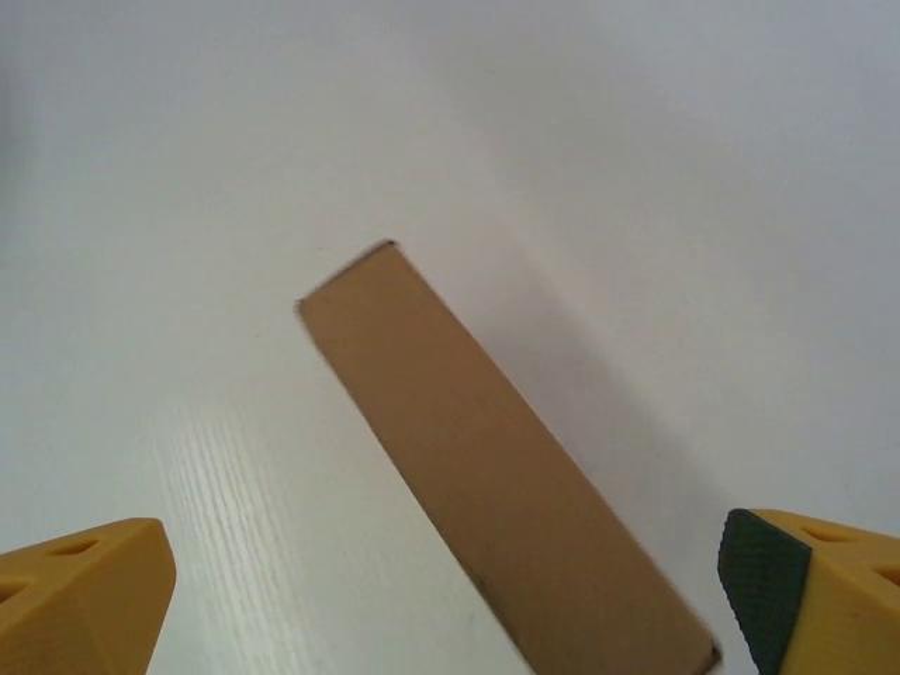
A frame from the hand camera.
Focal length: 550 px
- I want to know the distance between the gripper fingertips and the box at (x=478, y=449). Use cm. Roughly is fine.
- 5cm
